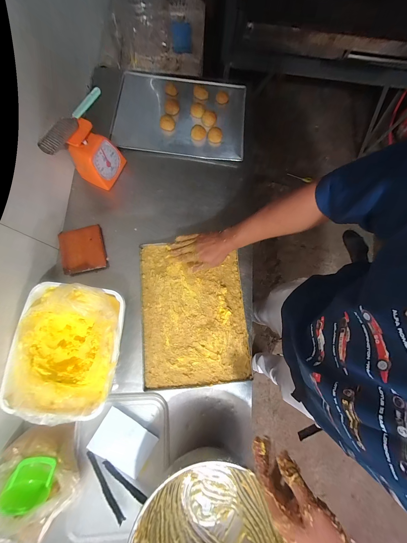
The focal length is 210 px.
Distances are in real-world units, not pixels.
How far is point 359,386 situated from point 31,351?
2.164ft

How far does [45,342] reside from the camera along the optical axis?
0.529 m

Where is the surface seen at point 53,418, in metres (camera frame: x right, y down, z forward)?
(-0.335, 0.329, 0.461)

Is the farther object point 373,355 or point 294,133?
point 294,133

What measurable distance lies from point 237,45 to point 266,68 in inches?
8.41

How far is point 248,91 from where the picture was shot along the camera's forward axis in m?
1.292

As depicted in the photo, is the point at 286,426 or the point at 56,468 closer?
the point at 56,468

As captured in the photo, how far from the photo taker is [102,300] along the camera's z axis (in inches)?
19.76

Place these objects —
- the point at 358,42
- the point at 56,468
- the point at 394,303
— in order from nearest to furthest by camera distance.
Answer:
the point at 394,303, the point at 56,468, the point at 358,42

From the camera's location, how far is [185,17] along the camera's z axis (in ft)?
3.257

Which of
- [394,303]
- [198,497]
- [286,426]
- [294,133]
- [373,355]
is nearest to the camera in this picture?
[394,303]

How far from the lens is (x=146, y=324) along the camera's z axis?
59.1cm

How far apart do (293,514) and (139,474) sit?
418 millimetres

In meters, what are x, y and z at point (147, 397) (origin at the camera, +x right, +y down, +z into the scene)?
(-0.153, 0.343, 0.564)

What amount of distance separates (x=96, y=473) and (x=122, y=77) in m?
1.265

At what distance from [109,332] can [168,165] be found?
561 mm

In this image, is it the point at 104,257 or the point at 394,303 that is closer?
the point at 394,303

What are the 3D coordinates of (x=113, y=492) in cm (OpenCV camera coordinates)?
(-22.5, 55.0, 51.3)

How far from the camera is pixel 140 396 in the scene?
56.1 centimetres

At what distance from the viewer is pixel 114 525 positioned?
0.492 metres

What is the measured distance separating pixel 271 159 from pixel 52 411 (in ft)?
6.297

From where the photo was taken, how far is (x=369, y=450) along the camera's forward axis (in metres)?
0.234

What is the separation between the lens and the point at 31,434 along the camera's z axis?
495mm
